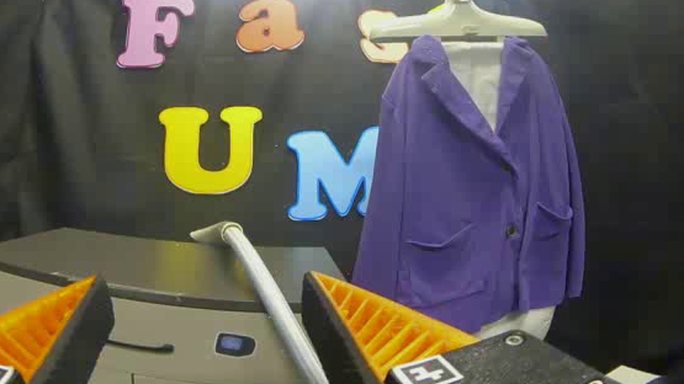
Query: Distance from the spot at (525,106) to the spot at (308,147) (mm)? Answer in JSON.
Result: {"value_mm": 692}
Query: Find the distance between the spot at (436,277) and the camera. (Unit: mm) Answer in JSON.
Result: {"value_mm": 653}
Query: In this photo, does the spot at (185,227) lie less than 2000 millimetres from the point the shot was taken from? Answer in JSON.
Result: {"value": true}
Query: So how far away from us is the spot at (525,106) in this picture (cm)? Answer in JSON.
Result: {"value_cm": 68.5}
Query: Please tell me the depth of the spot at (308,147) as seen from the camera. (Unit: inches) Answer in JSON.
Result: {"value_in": 47.6}
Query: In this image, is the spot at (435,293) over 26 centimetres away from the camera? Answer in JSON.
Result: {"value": true}
